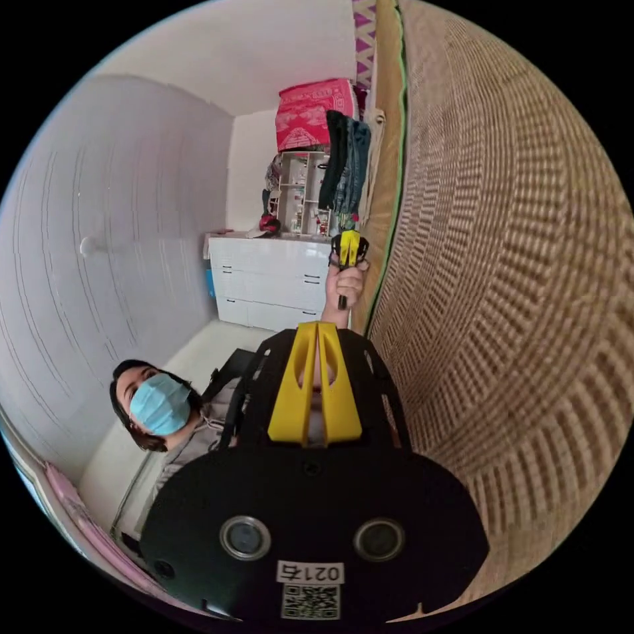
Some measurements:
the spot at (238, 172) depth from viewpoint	256 cm
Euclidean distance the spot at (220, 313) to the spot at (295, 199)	222 cm
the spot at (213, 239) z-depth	244 cm
